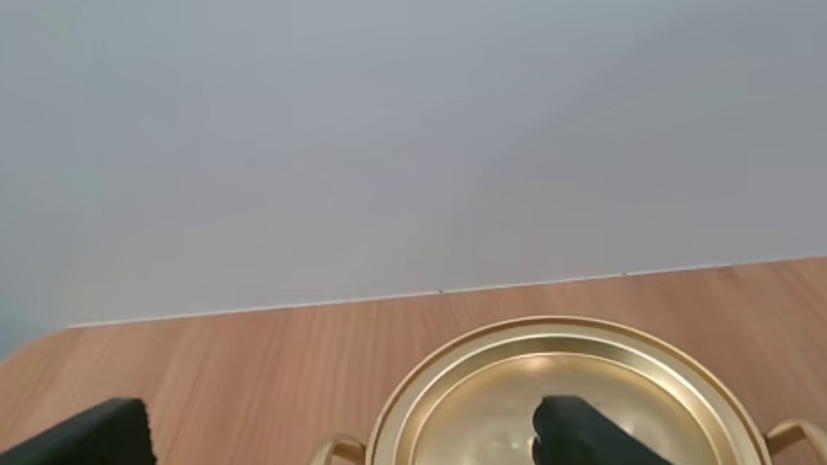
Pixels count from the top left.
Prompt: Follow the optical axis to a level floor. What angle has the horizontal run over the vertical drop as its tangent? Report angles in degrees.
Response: 59

